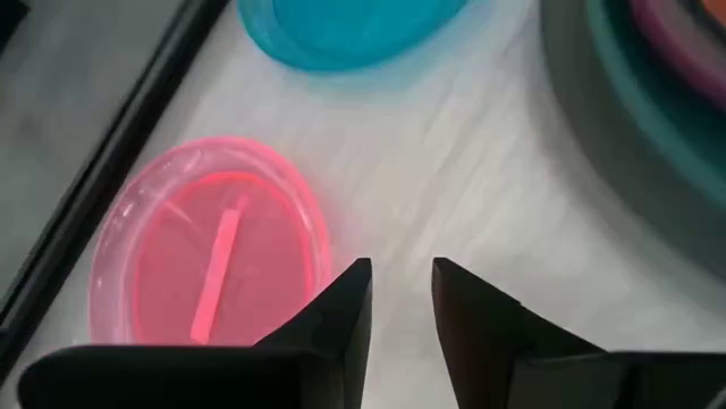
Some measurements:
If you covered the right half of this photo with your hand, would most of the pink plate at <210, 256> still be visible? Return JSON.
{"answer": "yes"}
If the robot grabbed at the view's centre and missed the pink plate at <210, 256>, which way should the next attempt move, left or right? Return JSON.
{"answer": "left"}
